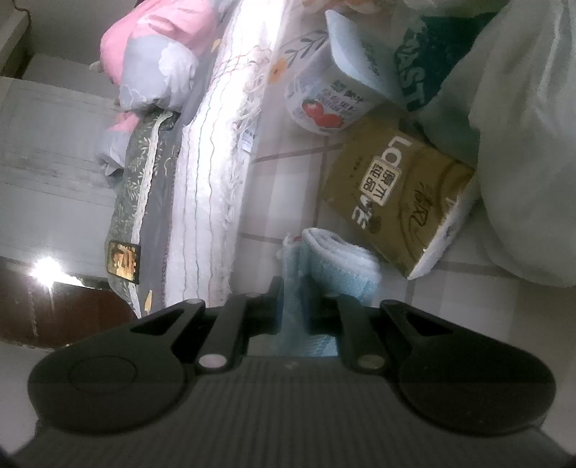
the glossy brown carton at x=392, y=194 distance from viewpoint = 117 millimetres
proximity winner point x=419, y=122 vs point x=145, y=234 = point x=419, y=122
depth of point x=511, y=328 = 84 millimetres
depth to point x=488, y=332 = 92 millimetres
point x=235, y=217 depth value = 229 millimetres
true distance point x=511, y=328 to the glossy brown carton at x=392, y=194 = 86 millimetres
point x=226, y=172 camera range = 222 millimetres
